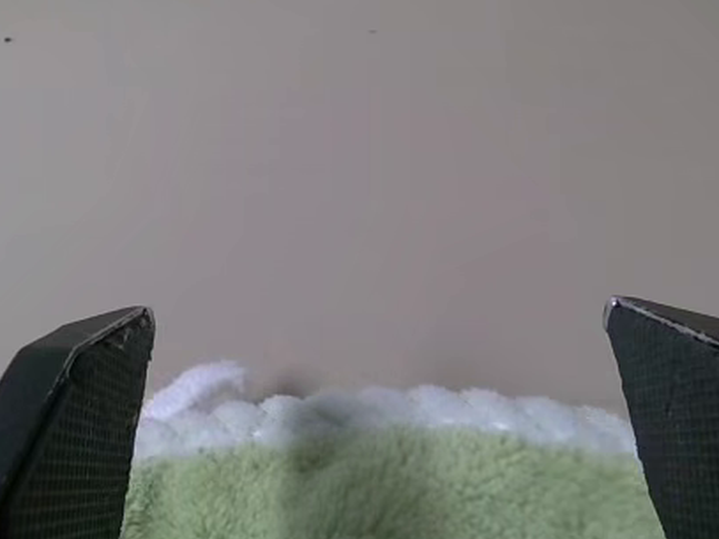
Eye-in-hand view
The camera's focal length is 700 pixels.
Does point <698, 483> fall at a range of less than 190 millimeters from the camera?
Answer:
Yes.
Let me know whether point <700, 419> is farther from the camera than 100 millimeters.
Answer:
No.
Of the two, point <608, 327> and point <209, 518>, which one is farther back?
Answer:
Point <209, 518>.
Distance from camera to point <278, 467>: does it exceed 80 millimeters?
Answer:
Yes.
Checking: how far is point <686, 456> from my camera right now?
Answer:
83 millimeters.
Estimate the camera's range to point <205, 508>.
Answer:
133 millimeters.
